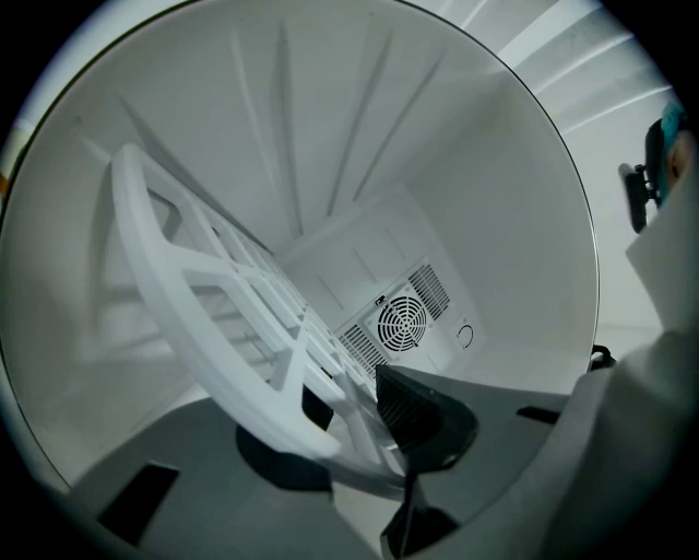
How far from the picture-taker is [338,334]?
0.214 m

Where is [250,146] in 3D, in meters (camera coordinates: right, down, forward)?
(-0.037, -0.050, 0.045)

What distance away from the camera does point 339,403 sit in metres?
0.067

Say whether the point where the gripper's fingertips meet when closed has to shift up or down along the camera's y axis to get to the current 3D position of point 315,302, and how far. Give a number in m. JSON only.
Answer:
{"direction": "up", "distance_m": 0.027}

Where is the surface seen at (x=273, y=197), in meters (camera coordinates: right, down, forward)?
(-0.045, -0.049, 0.084)

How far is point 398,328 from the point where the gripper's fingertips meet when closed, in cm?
13.5

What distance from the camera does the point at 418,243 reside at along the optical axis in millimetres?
240

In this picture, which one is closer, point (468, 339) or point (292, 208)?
point (292, 208)

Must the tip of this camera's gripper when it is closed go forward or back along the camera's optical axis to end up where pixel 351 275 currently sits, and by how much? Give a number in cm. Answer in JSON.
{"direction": "forward", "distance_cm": 10.8}

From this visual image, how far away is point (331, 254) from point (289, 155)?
0.151 meters

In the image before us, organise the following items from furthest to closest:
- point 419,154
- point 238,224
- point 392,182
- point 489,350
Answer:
point 489,350, point 392,182, point 419,154, point 238,224

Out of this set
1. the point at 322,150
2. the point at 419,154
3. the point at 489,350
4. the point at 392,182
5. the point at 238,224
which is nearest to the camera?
the point at 322,150

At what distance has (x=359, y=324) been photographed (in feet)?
0.721

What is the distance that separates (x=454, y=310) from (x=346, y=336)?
0.632ft

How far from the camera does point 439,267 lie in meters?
0.250

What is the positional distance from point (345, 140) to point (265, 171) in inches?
1.88

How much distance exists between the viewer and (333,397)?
0.217 feet

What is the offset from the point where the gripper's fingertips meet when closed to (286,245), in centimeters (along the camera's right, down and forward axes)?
(-8.0, -9.4, 6.3)

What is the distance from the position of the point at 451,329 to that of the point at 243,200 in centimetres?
32.1

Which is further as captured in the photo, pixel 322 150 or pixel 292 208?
pixel 292 208

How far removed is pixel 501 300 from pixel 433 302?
4.49 inches

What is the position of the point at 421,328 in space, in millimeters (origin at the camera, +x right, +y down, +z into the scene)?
(108, 73, 242)

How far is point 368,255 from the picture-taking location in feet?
0.731

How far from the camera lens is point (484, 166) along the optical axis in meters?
0.122

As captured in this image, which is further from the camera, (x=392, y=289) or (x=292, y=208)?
(x=392, y=289)

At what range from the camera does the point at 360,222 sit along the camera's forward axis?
0.220m

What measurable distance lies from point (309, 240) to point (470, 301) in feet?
0.958
